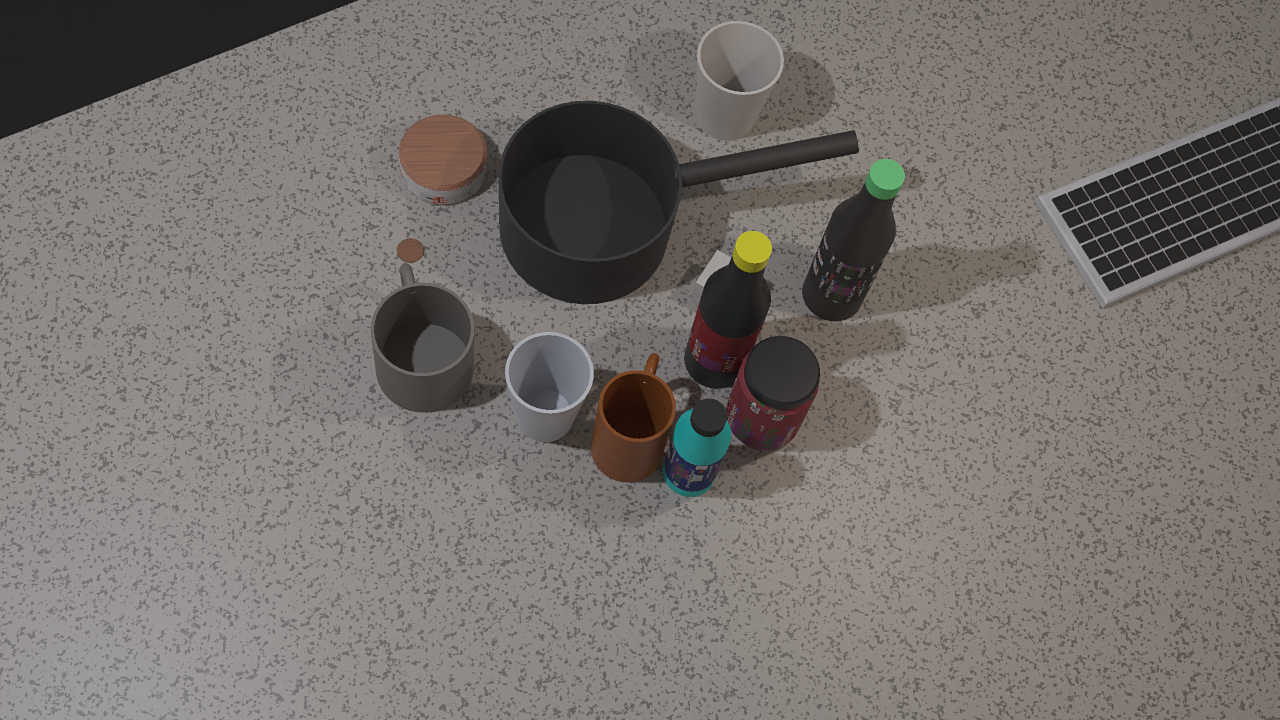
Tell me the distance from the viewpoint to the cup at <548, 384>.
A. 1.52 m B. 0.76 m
A
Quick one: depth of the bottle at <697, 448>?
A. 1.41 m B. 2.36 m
A
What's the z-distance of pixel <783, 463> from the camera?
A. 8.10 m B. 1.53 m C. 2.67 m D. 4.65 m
B
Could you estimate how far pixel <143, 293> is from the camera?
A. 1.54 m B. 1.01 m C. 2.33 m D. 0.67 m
A
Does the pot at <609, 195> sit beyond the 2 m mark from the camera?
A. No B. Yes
A
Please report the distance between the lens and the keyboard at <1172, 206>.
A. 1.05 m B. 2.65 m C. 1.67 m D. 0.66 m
C
